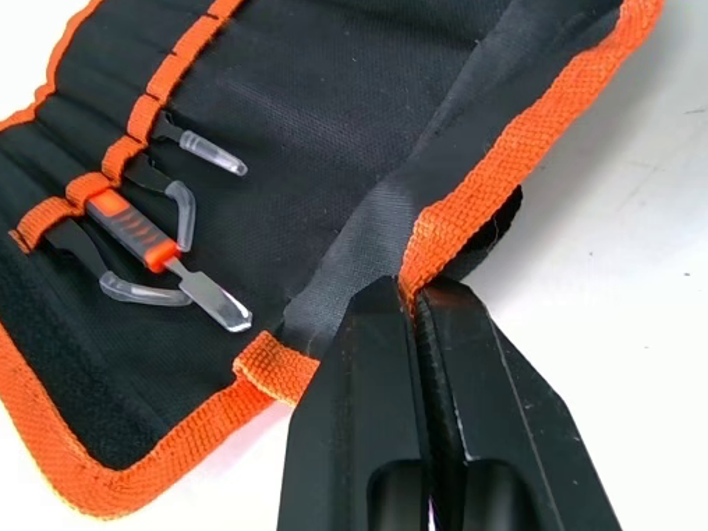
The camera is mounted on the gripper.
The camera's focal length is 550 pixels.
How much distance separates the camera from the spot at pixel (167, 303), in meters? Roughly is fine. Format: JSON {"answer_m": 0.15}
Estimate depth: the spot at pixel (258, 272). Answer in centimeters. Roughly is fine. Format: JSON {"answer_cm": 15}
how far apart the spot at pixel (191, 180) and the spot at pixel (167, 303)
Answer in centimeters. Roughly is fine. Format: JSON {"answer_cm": 4}
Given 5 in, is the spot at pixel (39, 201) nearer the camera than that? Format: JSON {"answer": false}
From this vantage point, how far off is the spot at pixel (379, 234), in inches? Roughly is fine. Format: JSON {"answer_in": 5}
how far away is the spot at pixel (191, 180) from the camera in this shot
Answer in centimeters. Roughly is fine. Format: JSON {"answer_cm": 17}
